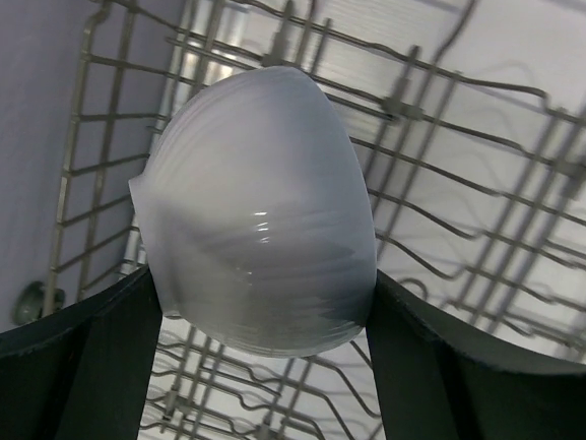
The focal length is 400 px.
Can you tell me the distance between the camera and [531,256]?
11.29 inches

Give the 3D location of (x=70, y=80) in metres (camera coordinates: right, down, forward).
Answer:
(-0.116, -0.072, 0.204)

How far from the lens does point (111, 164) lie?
0.252 m

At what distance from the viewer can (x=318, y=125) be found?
0.118m

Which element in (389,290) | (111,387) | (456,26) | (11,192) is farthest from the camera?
(456,26)

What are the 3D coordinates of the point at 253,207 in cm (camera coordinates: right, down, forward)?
(-1.1, -0.3, 10.9)

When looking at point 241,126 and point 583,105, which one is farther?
point 583,105

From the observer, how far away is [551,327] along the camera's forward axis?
298mm

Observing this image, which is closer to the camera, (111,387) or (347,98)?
(111,387)

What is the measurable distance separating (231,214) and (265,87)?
0.040m

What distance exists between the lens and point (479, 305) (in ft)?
0.979

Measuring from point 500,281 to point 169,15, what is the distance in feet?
0.957

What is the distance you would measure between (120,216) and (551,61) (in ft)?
1.009

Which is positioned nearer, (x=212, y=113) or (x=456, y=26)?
(x=212, y=113)

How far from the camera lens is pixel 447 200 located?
28.2 centimetres

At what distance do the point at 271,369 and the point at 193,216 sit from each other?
0.248 meters

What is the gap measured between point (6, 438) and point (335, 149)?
3.90 inches

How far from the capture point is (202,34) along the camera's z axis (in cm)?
26.4

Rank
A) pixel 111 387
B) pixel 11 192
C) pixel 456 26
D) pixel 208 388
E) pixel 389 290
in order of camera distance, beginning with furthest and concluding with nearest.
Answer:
1. pixel 208 388
2. pixel 456 26
3. pixel 11 192
4. pixel 389 290
5. pixel 111 387

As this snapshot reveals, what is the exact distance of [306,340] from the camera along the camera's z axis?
123 mm

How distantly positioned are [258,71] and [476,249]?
227 millimetres

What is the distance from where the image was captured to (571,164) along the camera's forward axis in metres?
0.268

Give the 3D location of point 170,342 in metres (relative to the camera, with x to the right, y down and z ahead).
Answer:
(-0.104, 0.104, 0.332)
